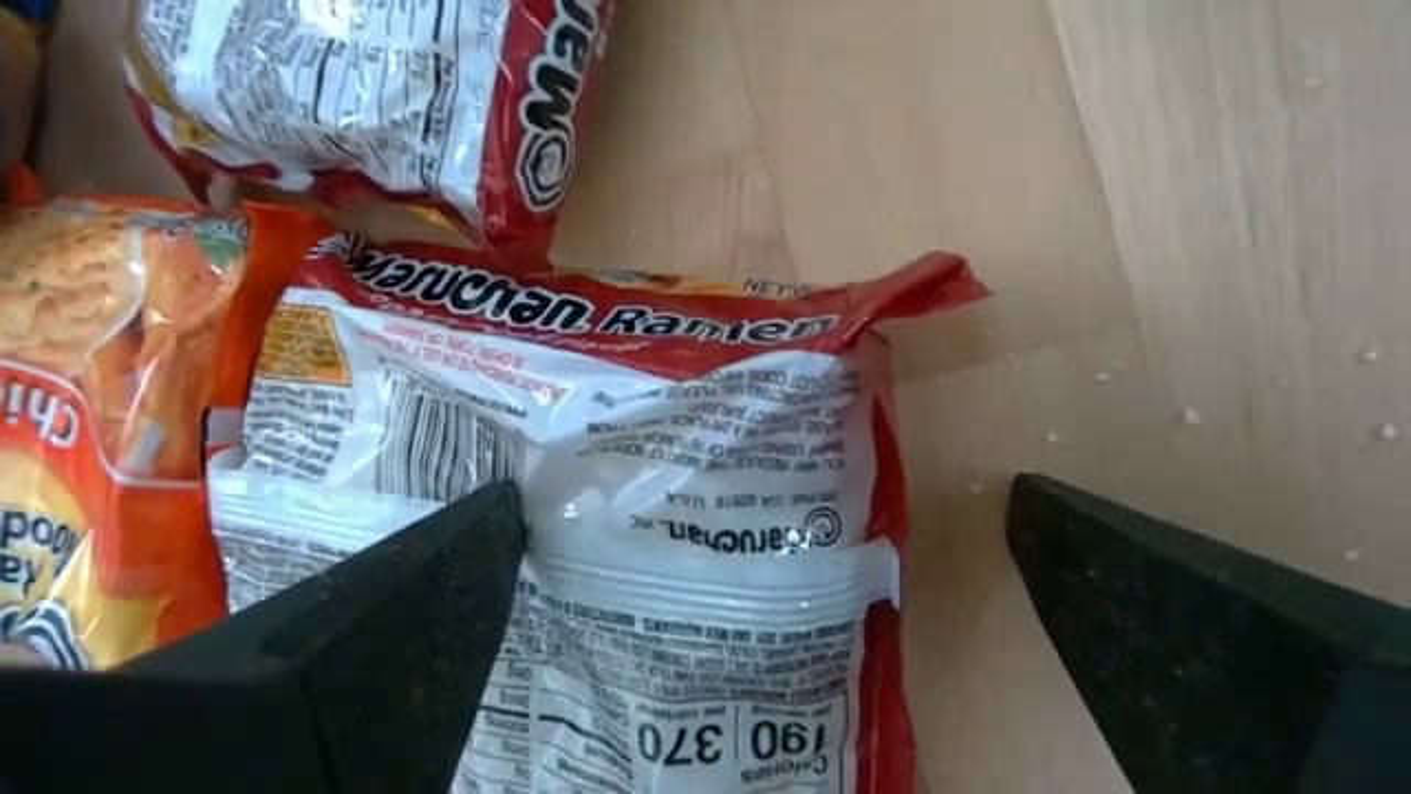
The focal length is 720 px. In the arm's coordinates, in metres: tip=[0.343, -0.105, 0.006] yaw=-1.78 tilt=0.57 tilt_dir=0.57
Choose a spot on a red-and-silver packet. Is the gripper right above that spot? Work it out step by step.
Red-and-silver packet: pixel (660, 486)
Going straight down, the gripper lands at: (774, 519)
Offset right in the picture ≈ -0.010 m
Offset up in the picture ≈ 0.006 m
Picture right, in the arm's axes = (cos(yaw), sin(yaw)) = (cos(-1.78), sin(-1.78)) = (-0.208, -0.978)
Picture up, in the arm's axes = (-sin(yaw), cos(yaw)) = (0.978, -0.208)
Move = offset right · picture right + offset up · picture up = -0.010 · (-0.208, -0.978) + 0.006 · (0.978, -0.208) = (0.008, 0.009) m
Goal = tip + move = (0.343, -0.105) + (0.008, 0.009) = (0.351, -0.096) m
Distance to move = √(0.008² + 0.009²) = 0.012 m
Lined up (within 0.02 m)? 0.012 < 0.02, so yes
